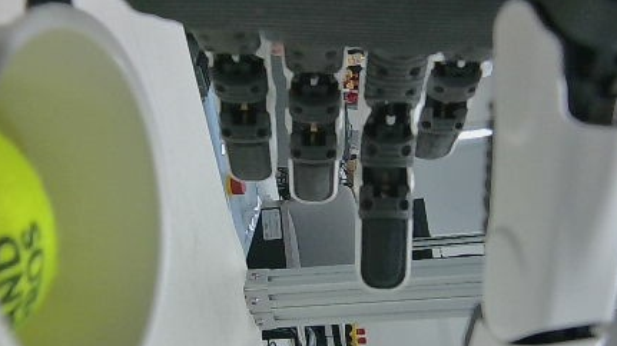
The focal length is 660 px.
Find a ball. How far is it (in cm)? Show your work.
Location: (19, 239)
Edge pixels: (1, 133), (32, 315)
Span in pixels = √((32 − 1)² + (315 − 133)²) = 185 px
Physical span ≈ 3.8 cm
Depth = focal length × physical span / span in pixels = 660 × 3.8 / 185 = 13.6 cm
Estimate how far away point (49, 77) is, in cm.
14.9
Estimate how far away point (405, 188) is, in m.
0.219
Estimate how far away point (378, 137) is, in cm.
21.2
